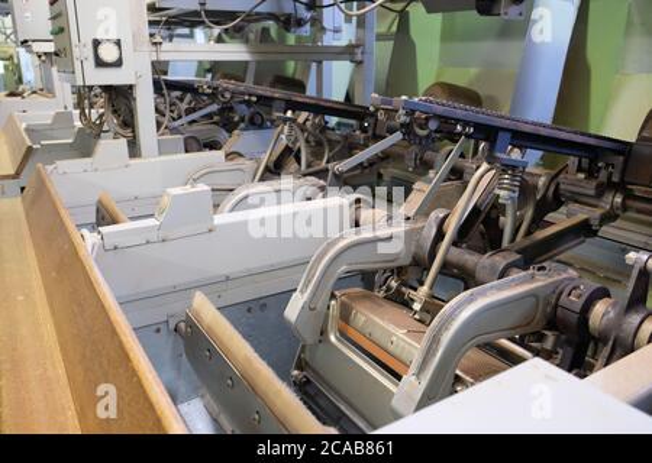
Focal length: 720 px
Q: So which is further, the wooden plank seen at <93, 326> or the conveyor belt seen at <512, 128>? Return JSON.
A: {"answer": "conveyor belt"}
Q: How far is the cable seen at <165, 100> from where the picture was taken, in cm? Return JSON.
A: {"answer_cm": 352}
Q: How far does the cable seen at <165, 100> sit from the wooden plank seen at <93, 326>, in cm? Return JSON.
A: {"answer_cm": 209}
